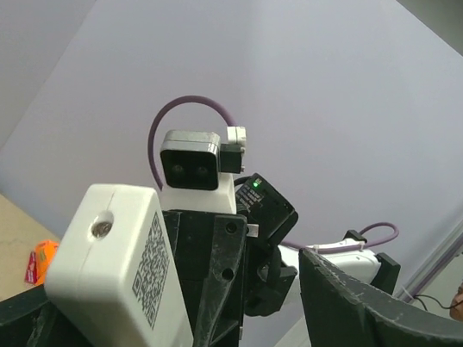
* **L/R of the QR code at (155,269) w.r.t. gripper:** Left.
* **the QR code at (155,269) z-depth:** 4.0 inches.
